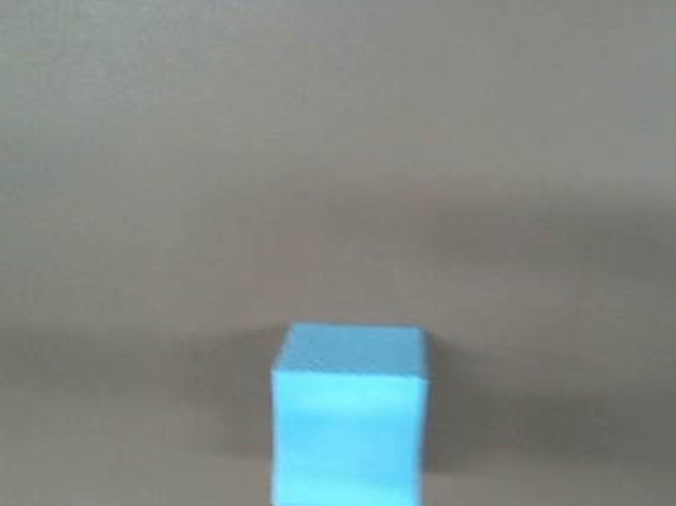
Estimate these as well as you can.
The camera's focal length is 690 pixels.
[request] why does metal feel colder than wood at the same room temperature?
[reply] metal conducts heat away from your skin faster than wood does.
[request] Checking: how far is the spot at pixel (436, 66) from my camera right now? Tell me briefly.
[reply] Estimated at 29.4 cm.
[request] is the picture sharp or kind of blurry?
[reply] a bit blurry and grainy
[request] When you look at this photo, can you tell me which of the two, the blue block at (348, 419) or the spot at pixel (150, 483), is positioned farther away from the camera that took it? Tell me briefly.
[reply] The spot at pixel (150, 483), I'd say.
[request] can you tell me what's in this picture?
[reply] a light blue block sits near the bottom of the view against a plain greyish-brown surface with some soft shadows.
